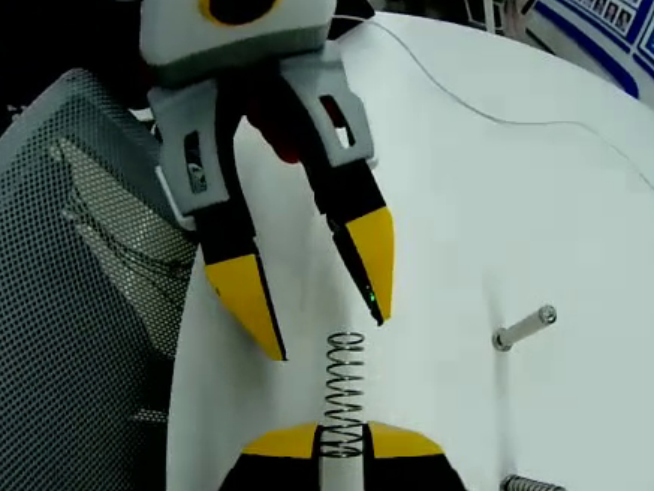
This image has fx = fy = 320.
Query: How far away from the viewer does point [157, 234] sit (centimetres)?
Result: 21.8
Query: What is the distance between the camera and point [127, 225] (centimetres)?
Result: 19.4
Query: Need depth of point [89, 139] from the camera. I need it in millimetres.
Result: 158
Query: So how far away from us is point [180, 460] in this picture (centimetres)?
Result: 15.1
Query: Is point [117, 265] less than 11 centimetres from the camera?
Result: No.
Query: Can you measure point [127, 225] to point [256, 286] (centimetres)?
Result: 14.2
